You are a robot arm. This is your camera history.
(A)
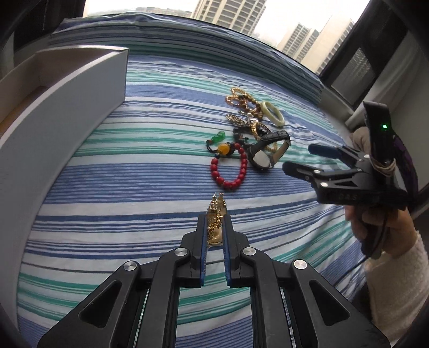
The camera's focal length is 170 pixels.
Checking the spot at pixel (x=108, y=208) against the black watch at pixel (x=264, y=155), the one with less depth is the spot at pixel (x=108, y=208).
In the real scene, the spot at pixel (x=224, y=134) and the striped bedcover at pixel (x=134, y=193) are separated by 17.1 cm, point to point.
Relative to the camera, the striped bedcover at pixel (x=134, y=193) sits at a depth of 17.1 cm.
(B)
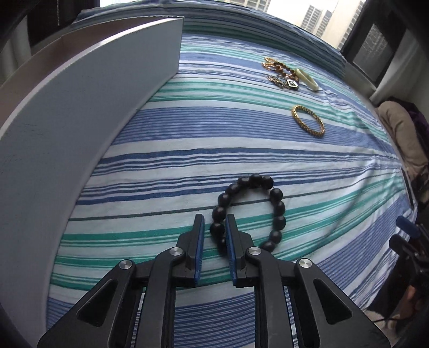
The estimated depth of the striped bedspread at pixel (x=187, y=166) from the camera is 15.1 cm.
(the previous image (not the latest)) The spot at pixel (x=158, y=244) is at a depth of 15.2 cm.
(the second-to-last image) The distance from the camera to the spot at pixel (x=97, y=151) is 17.8 cm.
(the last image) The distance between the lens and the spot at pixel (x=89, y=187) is 12.2 cm.
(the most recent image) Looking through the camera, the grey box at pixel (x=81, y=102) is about 8.2 cm away.
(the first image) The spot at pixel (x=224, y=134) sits 27.1 cm from the camera.
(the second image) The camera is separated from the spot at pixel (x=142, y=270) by 6.5 cm.
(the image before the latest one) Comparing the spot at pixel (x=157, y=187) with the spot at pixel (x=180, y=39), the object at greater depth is the spot at pixel (x=180, y=39).
